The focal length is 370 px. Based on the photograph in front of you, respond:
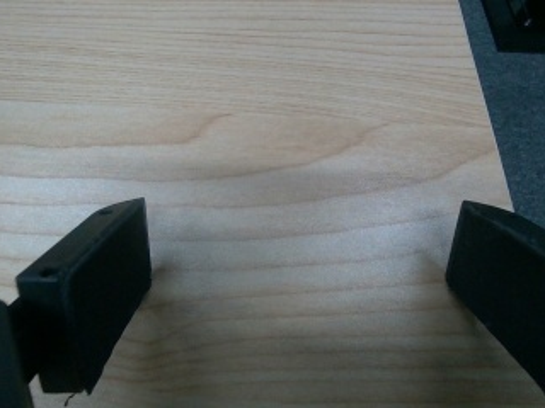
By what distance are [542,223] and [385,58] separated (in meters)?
0.870

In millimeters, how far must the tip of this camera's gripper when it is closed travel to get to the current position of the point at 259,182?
16

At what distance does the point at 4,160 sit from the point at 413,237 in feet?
0.424

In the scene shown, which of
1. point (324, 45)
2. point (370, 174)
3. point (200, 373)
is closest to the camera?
point (200, 373)

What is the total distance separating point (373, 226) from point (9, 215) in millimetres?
108

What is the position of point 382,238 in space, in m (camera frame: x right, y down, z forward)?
(0.031, 0.010, 0.106)

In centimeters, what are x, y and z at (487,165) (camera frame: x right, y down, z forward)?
(6.8, -1.2, 11.9)

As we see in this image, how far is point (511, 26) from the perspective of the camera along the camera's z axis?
1.083m

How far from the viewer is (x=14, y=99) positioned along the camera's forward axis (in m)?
0.128

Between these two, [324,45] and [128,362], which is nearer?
[128,362]

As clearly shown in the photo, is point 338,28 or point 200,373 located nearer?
point 200,373

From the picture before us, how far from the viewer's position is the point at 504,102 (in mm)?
969

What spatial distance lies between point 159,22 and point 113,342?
128mm

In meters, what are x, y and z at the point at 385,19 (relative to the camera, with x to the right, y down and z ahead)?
(0.046, -0.075, 0.151)

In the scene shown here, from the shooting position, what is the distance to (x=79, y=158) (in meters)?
0.117

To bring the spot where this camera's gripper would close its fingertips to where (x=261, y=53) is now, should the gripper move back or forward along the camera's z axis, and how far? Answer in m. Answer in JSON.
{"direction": "forward", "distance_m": 0.028}

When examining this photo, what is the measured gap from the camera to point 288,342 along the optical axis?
93 millimetres

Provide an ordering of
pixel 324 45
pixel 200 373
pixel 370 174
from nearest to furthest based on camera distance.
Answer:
1. pixel 200 373
2. pixel 370 174
3. pixel 324 45

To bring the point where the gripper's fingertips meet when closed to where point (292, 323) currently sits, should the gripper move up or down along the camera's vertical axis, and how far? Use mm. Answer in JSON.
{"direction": "down", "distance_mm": 24}

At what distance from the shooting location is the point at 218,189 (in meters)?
0.113

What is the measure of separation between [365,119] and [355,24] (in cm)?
4.9

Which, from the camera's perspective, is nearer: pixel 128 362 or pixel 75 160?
pixel 128 362

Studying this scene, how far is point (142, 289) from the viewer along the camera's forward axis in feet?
0.292

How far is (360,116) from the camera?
5.00 inches

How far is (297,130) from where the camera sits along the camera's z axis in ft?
0.406

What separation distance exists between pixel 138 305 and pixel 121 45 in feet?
0.345

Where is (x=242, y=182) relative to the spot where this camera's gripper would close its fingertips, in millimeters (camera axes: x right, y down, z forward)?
(-15, -13, 2)
